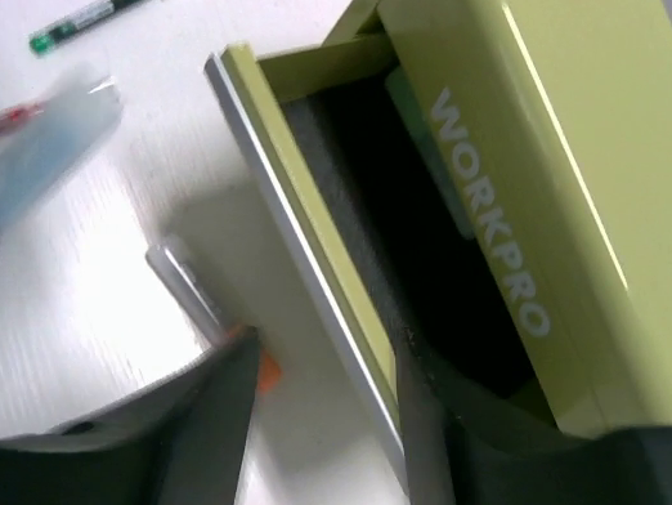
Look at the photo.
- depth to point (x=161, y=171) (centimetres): 34.5
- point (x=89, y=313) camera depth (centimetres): 30.3
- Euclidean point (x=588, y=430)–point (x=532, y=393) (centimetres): 6.9
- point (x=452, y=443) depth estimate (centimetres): 7.2
